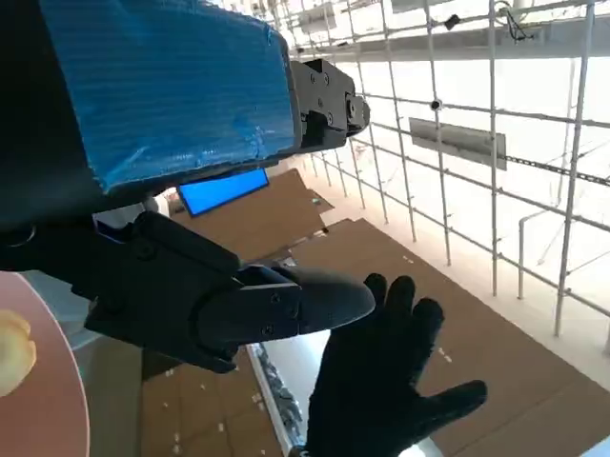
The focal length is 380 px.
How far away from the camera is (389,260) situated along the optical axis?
3.264 m

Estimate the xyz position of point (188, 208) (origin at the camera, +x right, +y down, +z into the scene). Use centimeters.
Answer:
(-45.5, -8.5, 147.0)

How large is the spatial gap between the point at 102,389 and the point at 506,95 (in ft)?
10.756

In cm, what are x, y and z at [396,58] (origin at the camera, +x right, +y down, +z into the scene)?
(90.1, -166.9, 359.9)

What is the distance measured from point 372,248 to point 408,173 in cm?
122.1

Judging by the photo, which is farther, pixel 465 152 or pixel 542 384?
pixel 465 152

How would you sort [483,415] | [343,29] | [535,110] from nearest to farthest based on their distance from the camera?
1. [483,415]
2. [535,110]
3. [343,29]

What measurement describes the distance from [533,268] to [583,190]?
31.41 inches

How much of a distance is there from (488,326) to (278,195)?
239.4 centimetres

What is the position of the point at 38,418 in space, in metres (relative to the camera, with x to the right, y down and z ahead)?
(-0.205, 0.146, 0.287)

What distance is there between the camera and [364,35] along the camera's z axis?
3908 mm

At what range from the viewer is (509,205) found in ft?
9.982

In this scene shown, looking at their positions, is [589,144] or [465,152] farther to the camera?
[465,152]

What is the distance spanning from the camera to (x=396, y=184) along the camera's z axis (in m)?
4.417

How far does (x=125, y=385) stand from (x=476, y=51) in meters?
3.372

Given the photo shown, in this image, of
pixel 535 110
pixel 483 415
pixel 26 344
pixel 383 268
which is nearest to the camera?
pixel 26 344

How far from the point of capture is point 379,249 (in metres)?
3.400

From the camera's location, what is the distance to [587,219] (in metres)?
2.497

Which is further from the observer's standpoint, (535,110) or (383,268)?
(383,268)

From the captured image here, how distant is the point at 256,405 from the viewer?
7.939ft

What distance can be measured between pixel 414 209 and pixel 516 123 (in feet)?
5.271

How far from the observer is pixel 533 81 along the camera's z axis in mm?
2466

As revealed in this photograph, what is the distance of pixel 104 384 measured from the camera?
2158 millimetres
